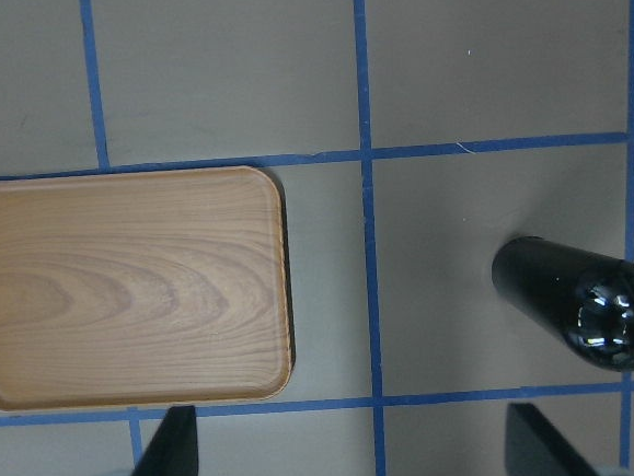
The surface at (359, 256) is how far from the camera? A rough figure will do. 0.48 meters
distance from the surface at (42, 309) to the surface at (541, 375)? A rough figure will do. 0.49 meters
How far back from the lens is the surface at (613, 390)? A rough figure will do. 0.50 meters
